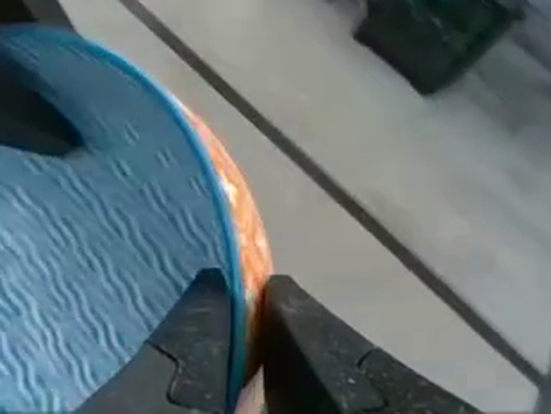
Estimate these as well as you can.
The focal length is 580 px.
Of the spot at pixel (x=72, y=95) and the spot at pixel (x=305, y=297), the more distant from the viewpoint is the spot at pixel (x=72, y=95).
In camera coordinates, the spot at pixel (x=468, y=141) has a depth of 2.28 m.
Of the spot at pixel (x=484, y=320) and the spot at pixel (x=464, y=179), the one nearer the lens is the spot at pixel (x=484, y=320).
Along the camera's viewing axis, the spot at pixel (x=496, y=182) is 2.22 m out.
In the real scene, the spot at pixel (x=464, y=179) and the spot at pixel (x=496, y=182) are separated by 0.15 m, point to point.
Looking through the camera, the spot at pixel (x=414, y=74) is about 2.39 m away.
